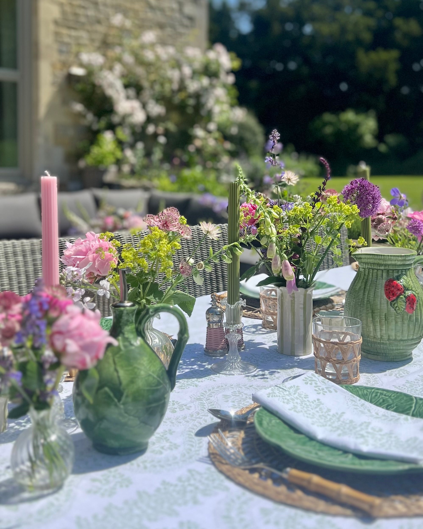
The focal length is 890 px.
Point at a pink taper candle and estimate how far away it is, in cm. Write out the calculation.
Position in the image: (49, 231)
Edges: (46, 172), (50, 286)
Span in the image = sqrt((50 - 46)**2 + (286 - 172)**2) = 114 px
Real span ~ 15.4 cm
Distance from the camera = focal length * real span / span in the image = 890 * 15.4 / 114 = 120.2 cm
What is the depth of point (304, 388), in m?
1.23
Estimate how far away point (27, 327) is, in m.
0.98
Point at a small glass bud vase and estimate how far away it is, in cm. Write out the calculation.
Position in the image: (42, 453)
Edges: (37, 491), (49, 408)
Span in the image = sqrt((49 - 37)**2 + (491 - 408)**2) = 84 px
Real span ~ 9.5 cm
Distance from the camera = focal length * real span / span in the image = 890 * 9.5 / 84 = 100.7 cm
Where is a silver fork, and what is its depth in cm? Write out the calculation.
Position in the image: (300, 477)
Edges: (208, 437), (379, 509)
Span in the image = sqrt((379 - 208)**2 + (509 - 437)**2) = 186 px
Real span ~ 21.4 cm
Distance from the camera = focal length * real span / span in the image = 890 * 21.4 / 186 = 102.4 cm
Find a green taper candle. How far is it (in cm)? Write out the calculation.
Position in the image: (233, 239)
Edges: (232, 303), (233, 182)
Span in the image = sqrt((233 - 232)**2 + (303 - 182)**2) = 121 px
Real span ~ 19.3 cm
Distance from the camera = focal length * real span / span in the image = 890 * 19.3 / 121 = 142.0 cm
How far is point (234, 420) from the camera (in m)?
1.21
